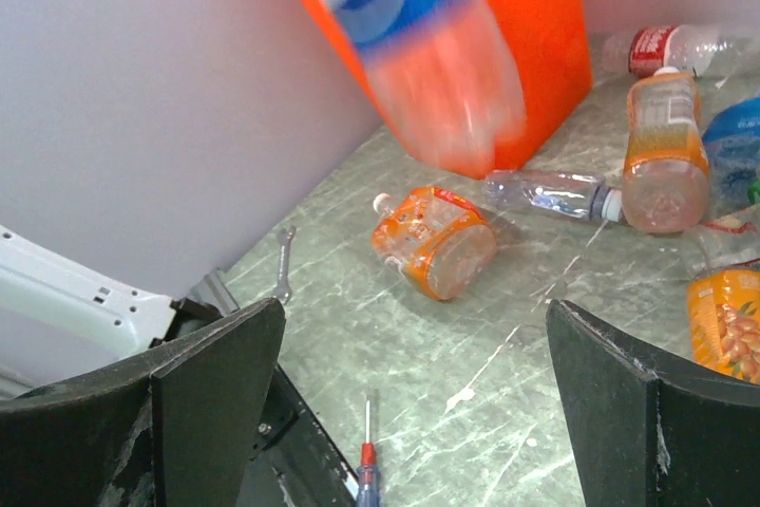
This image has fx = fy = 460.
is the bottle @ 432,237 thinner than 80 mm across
Nope.
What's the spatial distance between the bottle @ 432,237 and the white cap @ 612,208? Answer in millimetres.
194 mm.
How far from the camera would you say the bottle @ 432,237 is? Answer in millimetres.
516 mm.
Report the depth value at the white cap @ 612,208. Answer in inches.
18.6 in.
